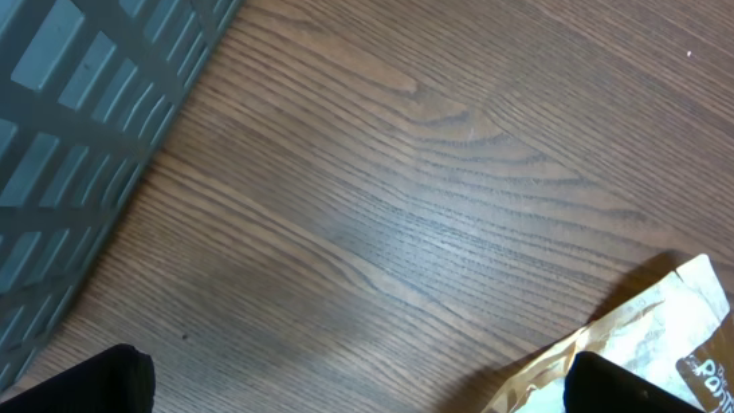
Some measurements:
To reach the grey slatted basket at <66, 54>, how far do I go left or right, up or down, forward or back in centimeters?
left by 8.7, up by 5.9, forward by 6.8
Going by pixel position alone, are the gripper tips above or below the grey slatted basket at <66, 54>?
below
